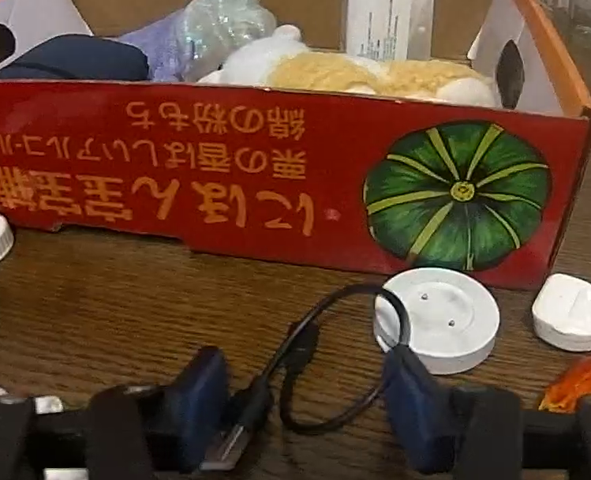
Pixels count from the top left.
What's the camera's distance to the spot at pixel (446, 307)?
18.4 cm.
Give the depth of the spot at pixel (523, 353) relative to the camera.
18.0 cm.
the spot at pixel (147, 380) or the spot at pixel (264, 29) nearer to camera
The spot at pixel (147, 380).
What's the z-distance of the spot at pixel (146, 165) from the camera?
19.7 cm.
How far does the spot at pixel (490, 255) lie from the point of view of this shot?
19.3 cm.
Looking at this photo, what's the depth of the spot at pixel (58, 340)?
18.7 cm.
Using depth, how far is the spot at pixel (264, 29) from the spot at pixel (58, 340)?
20.6 cm.
